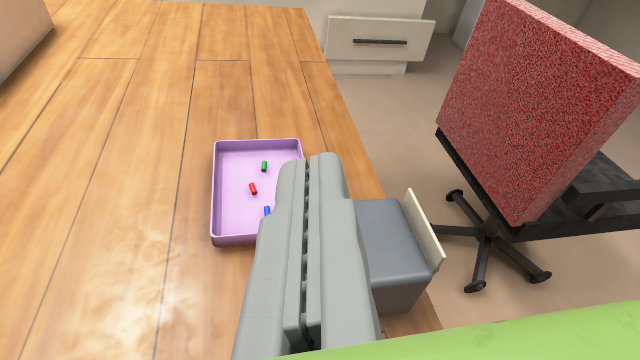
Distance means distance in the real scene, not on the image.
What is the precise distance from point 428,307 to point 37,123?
0.774 m

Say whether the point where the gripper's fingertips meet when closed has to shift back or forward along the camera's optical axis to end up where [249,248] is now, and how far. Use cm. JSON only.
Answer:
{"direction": "forward", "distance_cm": 35.6}

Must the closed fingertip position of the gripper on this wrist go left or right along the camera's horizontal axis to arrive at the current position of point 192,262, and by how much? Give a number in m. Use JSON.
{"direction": "left", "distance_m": 0.178}

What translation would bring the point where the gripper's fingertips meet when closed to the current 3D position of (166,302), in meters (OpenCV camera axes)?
(-0.195, 0.167, 0.286)

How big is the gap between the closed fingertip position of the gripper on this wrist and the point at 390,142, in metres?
1.899

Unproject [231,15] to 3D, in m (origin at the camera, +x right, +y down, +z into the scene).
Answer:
(-0.302, -0.561, 1.144)

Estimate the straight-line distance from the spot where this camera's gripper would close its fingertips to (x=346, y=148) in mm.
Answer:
556

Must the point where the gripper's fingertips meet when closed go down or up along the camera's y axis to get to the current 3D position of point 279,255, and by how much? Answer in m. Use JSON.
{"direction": "down", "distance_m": 0.028}

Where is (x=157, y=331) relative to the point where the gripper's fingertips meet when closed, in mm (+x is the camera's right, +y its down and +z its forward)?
(-194, 193, 260)

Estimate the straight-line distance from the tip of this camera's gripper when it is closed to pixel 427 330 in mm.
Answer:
390

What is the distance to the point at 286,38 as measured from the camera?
1.058 metres

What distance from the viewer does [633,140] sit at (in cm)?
230.2

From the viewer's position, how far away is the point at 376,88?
2.432 m

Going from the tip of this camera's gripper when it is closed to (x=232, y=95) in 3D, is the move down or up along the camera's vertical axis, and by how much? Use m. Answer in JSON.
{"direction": "up", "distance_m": 0.189}

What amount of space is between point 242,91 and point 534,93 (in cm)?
71.7

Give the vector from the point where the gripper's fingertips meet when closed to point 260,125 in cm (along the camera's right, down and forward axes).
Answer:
(-12.6, -10.7, 57.5)

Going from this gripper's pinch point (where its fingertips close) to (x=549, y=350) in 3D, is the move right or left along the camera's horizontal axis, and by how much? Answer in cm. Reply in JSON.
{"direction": "right", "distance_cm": 2.9}

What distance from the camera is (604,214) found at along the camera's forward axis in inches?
38.46

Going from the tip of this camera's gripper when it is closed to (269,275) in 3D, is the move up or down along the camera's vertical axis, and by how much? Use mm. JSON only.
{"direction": "down", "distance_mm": 32}

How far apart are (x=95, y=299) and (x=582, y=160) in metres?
0.969
